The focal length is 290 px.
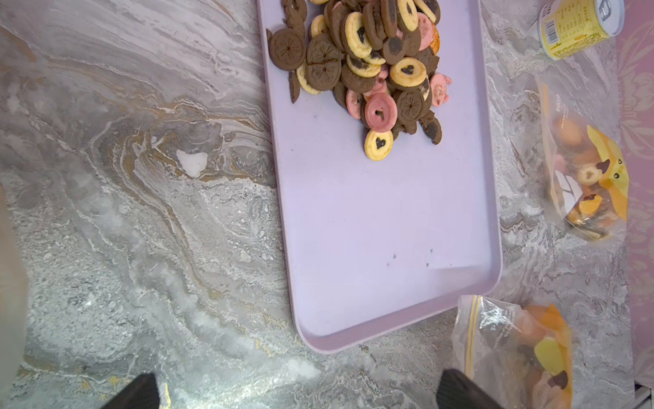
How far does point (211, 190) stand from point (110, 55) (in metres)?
0.102

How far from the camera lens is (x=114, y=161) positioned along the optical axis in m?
0.179

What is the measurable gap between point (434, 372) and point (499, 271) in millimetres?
134

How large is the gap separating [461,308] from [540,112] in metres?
0.285

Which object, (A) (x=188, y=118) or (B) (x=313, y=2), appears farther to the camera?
(B) (x=313, y=2)

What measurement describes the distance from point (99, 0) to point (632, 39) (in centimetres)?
86.1

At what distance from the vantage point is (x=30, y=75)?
16.0cm

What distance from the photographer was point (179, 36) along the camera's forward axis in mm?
205

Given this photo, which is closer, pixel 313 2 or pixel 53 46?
pixel 53 46

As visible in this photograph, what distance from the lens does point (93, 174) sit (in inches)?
6.79

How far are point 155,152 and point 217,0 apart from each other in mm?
120

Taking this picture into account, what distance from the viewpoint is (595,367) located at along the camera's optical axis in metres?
0.495

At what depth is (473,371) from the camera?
28.4 cm

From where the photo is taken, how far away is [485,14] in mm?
395

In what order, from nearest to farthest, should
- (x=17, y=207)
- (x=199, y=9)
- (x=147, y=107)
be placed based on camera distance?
(x=17, y=207), (x=147, y=107), (x=199, y=9)

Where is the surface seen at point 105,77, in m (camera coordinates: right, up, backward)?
(-0.144, 0.077, -0.180)

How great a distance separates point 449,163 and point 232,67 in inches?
9.63

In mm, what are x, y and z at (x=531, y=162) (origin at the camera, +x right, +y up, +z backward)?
(276, 52, -431)

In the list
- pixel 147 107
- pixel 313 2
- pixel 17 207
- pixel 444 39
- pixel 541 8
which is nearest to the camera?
pixel 17 207

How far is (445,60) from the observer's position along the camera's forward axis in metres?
0.346

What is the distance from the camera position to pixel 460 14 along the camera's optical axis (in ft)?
1.193

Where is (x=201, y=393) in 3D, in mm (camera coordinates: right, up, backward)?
(-91, -128, -196)

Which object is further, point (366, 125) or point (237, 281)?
point (366, 125)
